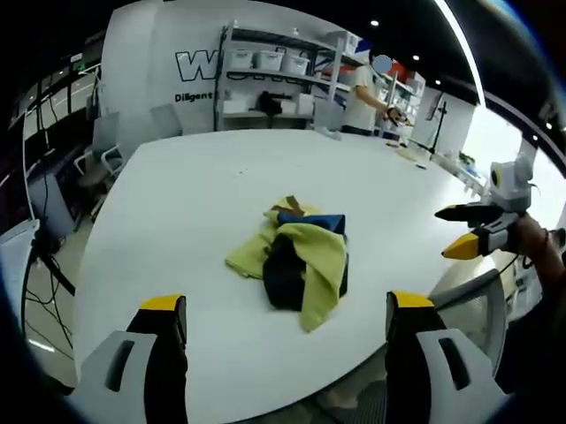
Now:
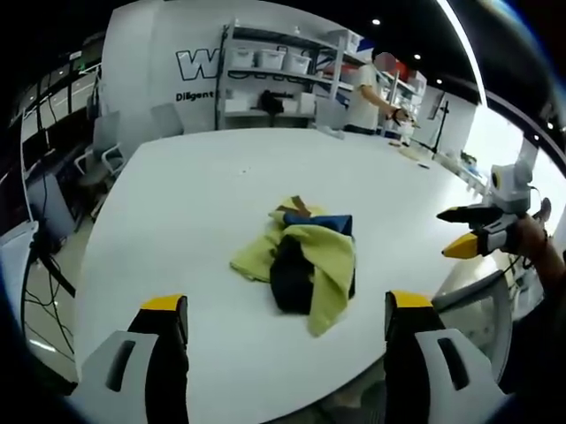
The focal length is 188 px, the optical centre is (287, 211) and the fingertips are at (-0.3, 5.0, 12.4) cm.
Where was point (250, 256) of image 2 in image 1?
[245, 253]
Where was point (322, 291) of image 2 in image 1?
[313, 288]
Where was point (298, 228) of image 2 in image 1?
[291, 226]
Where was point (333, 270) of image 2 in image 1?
[325, 268]
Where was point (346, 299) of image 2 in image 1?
[336, 297]
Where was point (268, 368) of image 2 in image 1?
[260, 364]
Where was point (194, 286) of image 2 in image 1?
[191, 285]
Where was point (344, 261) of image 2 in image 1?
[335, 258]
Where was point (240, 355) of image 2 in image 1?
[233, 351]
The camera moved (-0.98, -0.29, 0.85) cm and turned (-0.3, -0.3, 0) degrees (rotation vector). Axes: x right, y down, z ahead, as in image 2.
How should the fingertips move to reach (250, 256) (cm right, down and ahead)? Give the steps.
In image 1: (245, 253)
Lens distortion: small
Without the rotation = (245, 253) rotated by (0.3, 0.3, 0) degrees = (246, 252)
Disparity in x = 246 - 250 = -4 px, too small to triangulate
Estimated depth ≈ 31.2 cm
Right of the camera = (x - centre x) * depth / focal length = (250 - 287) * 31.2 / 188 = -6.1 cm
Down from the camera = (y - centre y) * depth / focal length = (256 - 211) * 31.2 / 188 = 7.5 cm
From the fingertips = (right, down, depth) - fingertips = (-6.1, 7.5, 31.2) - (-0.3, 5.0, 12.4) = (-5.8, 2.5, 18.8) cm
Between the fingers? no
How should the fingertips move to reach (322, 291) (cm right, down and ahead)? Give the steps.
In image 1: (313, 288)
Lens distortion: small
Without the rotation = (313, 288) rotated by (0.3, 0.3, 0) degrees = (314, 287)
Disparity in x = 314 - 322 = -8 px, too small to triangulate
Estimated depth ≈ 24.4 cm
Right of the camera ≈ 4.9 cm
Down from the camera ≈ 11.1 cm
From the fingertips = (right, down, depth) - fingertips = (4.9, 11.1, 24.4) - (-0.3, 5.0, 12.4) = (5.2, 6.1, 12.0) cm
Between the fingers? no
